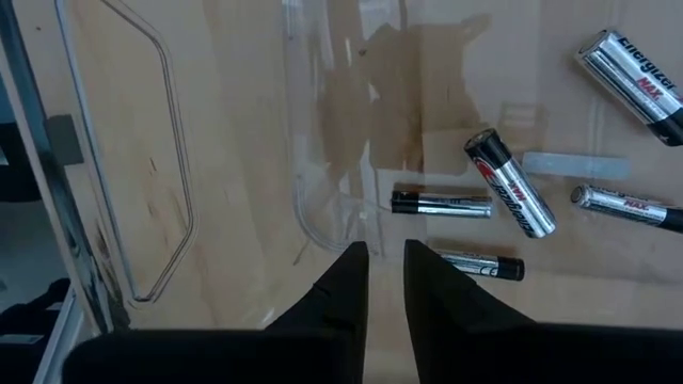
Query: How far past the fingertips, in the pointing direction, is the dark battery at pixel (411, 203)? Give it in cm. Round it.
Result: About 4 centimetres.
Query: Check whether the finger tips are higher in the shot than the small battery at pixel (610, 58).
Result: No.
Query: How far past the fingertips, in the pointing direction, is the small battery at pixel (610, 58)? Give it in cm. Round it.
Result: About 3 centimetres.
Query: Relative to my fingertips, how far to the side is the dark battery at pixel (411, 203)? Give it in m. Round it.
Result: 0.02 metres to the right.
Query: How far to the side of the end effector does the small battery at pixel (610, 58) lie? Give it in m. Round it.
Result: 0.08 metres to the right.
